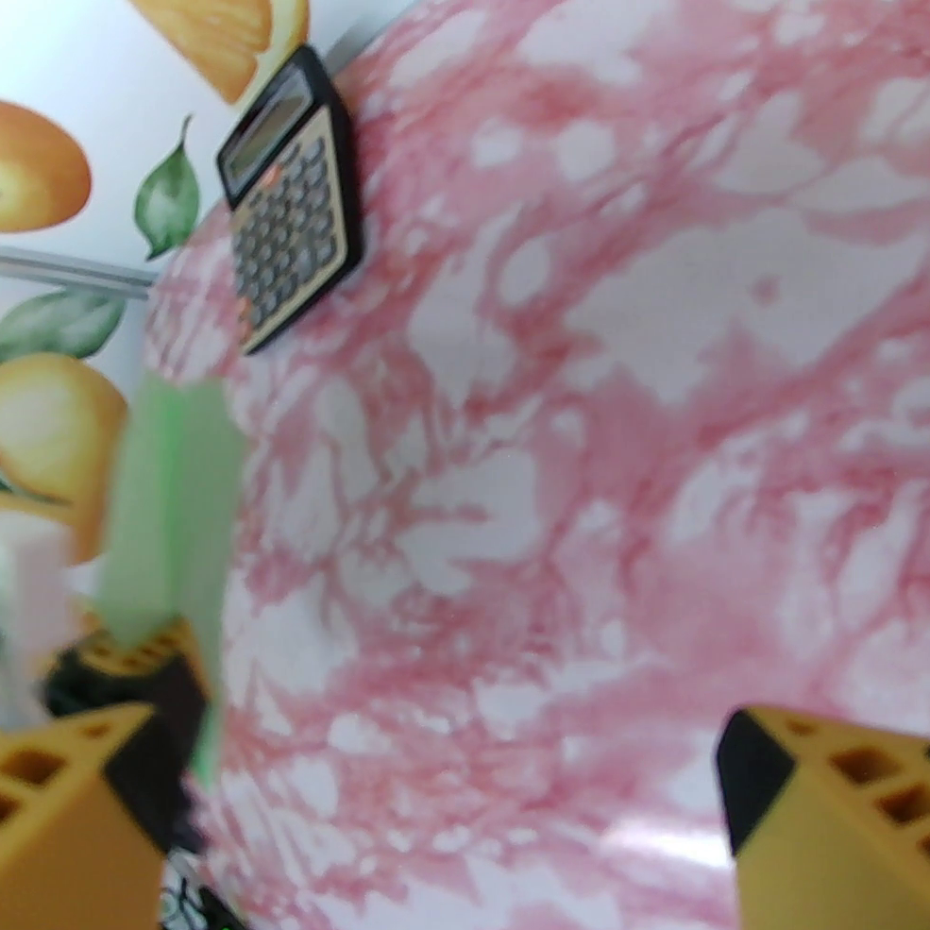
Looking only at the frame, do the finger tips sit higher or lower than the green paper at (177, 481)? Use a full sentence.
The finger tips are lower in the frame.
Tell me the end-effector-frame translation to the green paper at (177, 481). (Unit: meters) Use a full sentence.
Go 0.121 m to the left, 0.041 m down and 0.163 m forward.
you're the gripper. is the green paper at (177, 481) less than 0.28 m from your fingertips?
yes
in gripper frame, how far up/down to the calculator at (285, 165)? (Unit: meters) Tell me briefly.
It's 0.084 m up in the gripper's frame.
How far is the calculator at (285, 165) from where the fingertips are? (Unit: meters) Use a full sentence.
The straight-line distance between the gripper tips and the calculator at (285, 165) is 0.392 m.
